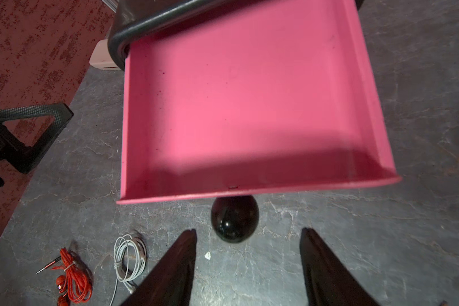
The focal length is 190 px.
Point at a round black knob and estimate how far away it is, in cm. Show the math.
Pixel: (235, 212)
Edge pixels: (211, 221), (258, 218)
Size in the image = √((258 - 211)² + (221 - 218)²) = 47 px
Real size ≈ 2.8 cm
Depth = focal length × real size / size in the image = 190 × 2.8 / 47 = 11.3 cm
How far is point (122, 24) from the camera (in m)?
0.141
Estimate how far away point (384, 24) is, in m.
0.262
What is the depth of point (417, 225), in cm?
18.7
